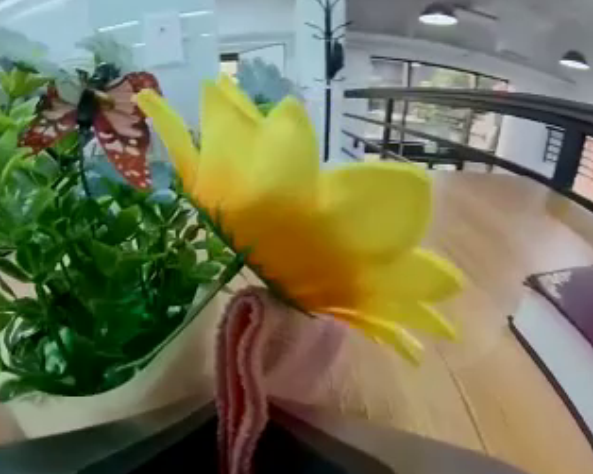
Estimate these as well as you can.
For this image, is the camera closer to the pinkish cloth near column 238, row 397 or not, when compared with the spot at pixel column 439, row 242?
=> yes
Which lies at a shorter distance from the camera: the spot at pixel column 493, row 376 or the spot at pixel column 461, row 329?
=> the spot at pixel column 493, row 376
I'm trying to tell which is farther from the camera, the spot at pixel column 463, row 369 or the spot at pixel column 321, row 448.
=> the spot at pixel column 463, row 369
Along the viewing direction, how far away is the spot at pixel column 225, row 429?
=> approx. 75 mm
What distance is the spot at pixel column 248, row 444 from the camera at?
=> approx. 73 mm
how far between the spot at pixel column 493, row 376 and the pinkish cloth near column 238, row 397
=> approx. 182 mm
